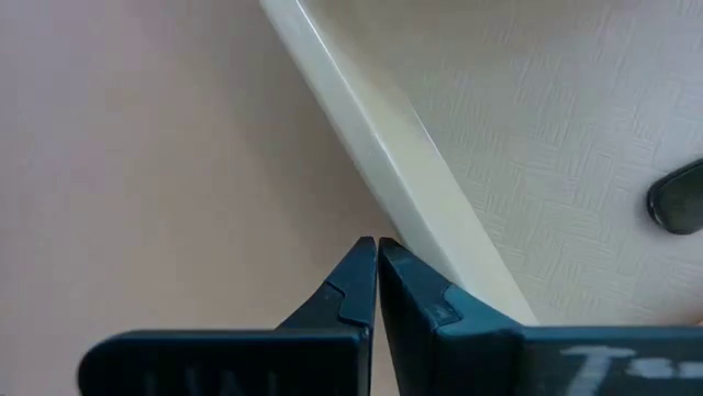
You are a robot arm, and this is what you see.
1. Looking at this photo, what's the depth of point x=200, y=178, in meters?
The camera is 0.135 meters from point x=200, y=178.
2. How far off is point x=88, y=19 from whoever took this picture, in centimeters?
13.4 centimeters from the camera.
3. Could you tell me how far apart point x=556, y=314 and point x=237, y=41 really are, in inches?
It's about 5.6 inches.
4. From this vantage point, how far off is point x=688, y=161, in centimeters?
Its depth is about 10.9 centimeters.
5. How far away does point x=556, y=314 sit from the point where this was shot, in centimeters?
The camera is 11.8 centimeters from point x=556, y=314.
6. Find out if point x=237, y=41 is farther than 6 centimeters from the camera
yes
